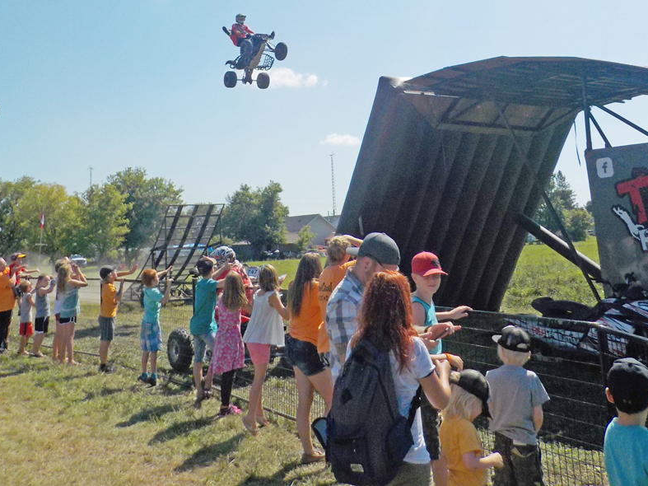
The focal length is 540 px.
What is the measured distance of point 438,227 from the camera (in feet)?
32.9

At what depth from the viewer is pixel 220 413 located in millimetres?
6392

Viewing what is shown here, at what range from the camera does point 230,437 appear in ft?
18.5

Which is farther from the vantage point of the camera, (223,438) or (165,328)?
(165,328)

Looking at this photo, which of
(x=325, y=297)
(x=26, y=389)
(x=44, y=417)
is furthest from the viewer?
(x=26, y=389)

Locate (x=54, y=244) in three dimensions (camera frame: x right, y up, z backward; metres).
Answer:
(-21.59, -0.10, -43.58)

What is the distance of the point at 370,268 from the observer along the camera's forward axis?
10.7 feet

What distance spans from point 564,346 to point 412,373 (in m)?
3.68

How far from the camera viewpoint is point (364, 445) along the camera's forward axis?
2476mm

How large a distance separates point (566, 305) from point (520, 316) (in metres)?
4.29

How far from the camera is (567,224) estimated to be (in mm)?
67913

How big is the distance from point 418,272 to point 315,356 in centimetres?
153

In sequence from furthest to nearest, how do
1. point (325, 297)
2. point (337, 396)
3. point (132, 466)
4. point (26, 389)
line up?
point (26, 389) > point (132, 466) > point (325, 297) > point (337, 396)

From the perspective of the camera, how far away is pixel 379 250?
3.23m

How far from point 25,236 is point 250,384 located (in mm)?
43131

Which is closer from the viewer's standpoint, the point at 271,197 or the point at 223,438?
the point at 223,438

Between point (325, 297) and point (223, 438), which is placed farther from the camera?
point (223, 438)

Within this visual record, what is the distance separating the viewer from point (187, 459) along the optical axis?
5.20 m

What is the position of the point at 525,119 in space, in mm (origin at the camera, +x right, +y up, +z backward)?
(3522, 2149, -9482)

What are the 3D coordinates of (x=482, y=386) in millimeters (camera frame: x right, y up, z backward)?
(903, -816, -3085)

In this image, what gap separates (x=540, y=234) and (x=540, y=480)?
744 centimetres

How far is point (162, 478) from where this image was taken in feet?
15.8

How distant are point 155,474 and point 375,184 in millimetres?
5682
